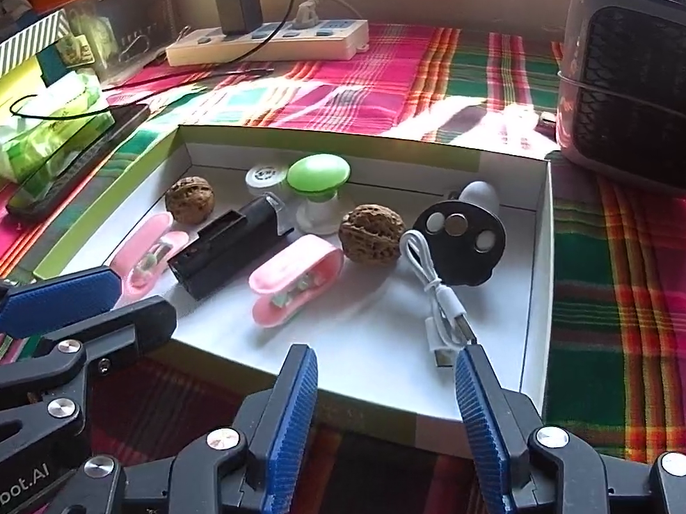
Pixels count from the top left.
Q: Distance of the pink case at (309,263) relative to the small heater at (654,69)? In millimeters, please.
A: about 210 millimeters
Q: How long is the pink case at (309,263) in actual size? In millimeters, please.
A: about 47 millimeters
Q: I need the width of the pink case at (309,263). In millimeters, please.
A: about 25 millimeters
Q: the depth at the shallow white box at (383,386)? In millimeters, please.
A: about 165 millimeters
